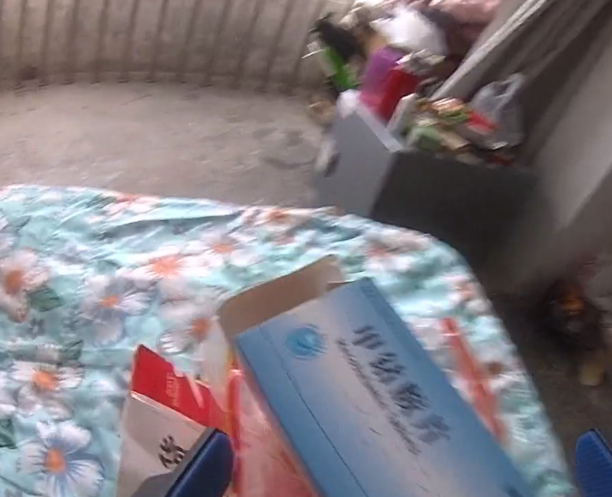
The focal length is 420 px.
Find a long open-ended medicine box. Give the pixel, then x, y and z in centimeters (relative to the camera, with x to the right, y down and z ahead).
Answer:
[380,440], at (2.6, 7.2, 14.4)

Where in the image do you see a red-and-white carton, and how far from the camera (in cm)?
(164, 399), 19.5 cm

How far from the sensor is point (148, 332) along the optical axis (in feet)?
0.984

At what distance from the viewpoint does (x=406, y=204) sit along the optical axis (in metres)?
1.061

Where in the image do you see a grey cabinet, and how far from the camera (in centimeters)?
(393, 166), 96.3 centimeters

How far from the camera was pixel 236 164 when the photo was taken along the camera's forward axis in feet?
4.910

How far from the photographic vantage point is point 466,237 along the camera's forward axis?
124.4 cm

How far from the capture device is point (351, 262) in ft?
1.365

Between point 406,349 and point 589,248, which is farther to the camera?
point 589,248

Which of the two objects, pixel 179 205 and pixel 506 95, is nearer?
pixel 179 205

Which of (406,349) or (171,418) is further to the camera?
(171,418)

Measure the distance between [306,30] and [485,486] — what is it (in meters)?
2.197

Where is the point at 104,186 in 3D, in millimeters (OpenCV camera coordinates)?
(-657, -220, 1246)

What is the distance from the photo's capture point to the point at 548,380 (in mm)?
1040

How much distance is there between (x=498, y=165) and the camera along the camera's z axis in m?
1.075

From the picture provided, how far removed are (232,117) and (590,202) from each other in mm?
1451

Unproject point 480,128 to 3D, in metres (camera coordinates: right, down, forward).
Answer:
(0.484, -0.364, 1.115)

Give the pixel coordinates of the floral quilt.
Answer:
(24, 295)

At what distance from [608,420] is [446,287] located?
3.438 ft

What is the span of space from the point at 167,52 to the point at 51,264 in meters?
1.902

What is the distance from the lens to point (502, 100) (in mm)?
1103
